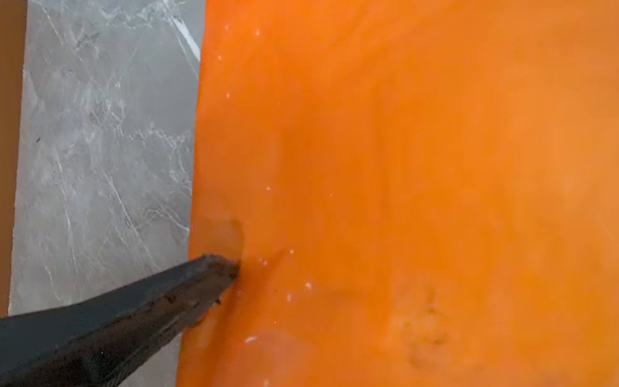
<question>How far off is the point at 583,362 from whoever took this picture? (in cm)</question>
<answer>About 5.9cm</answer>
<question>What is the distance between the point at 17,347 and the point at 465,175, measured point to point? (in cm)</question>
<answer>About 9.9cm</answer>
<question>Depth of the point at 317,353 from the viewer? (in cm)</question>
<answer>About 8.8cm</answer>
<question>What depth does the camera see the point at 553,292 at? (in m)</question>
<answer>About 0.062m</answer>
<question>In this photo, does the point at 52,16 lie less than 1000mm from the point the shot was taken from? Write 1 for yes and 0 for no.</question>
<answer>1</answer>
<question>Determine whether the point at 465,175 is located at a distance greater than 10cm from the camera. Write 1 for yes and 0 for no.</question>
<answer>0</answer>
